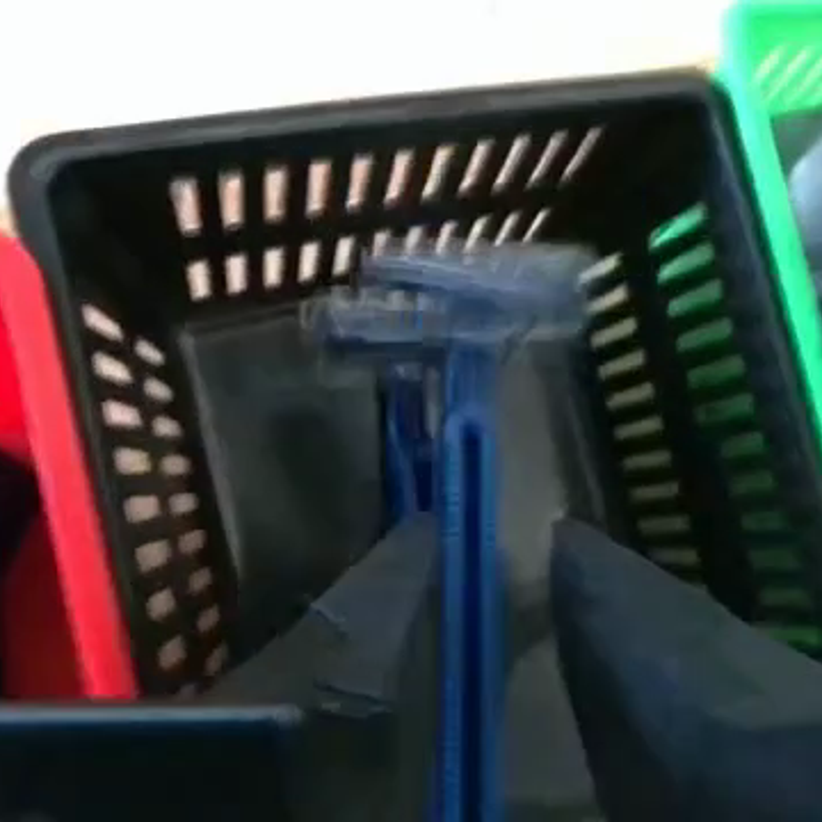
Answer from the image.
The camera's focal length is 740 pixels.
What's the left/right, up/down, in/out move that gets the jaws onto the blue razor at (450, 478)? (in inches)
0.3 in to the left, 0.4 in up, 0.0 in forward
